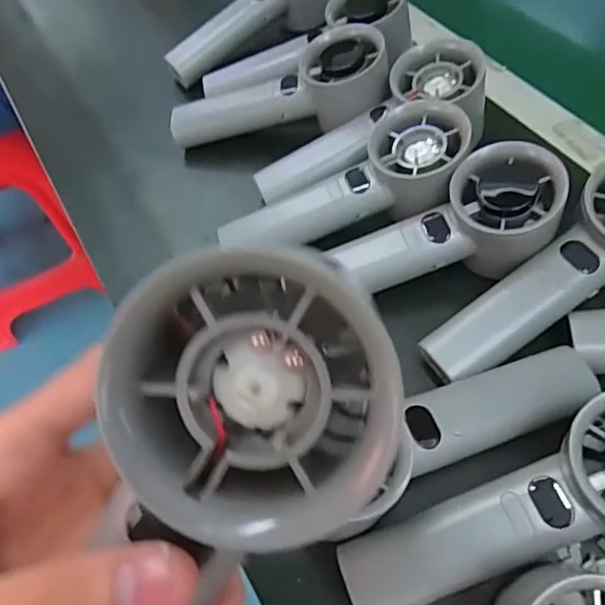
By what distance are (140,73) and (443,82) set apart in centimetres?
37.0

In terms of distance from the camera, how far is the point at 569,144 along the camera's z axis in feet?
1.206

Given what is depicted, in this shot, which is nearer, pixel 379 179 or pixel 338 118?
pixel 379 179

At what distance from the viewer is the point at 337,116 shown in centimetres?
36.5

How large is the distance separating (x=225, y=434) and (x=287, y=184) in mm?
252

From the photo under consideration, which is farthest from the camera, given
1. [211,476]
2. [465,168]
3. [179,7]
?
[179,7]

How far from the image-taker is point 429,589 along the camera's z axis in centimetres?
21.9

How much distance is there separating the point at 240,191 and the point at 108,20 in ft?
1.160

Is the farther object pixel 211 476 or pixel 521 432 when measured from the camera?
pixel 521 432

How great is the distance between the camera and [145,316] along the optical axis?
3.99 inches

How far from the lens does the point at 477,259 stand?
306 millimetres

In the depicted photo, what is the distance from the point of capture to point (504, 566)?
21.7 centimetres

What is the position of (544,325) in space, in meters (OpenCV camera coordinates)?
(0.125, 0.012, 0.273)

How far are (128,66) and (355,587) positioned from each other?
557 millimetres

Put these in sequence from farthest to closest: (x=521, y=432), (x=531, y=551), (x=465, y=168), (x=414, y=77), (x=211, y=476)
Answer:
(x=414, y=77) > (x=465, y=168) > (x=521, y=432) > (x=531, y=551) > (x=211, y=476)

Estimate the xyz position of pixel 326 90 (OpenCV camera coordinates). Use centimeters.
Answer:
(1.6, -14.2, 35.4)

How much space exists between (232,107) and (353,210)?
5.02 inches

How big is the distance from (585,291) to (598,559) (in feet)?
0.417

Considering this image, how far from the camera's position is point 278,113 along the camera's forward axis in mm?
367

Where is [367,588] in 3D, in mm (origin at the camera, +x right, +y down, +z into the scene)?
(27, 120, 222)

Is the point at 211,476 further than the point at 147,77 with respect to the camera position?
No

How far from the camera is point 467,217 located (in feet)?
0.931

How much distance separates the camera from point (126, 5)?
60.2 centimetres
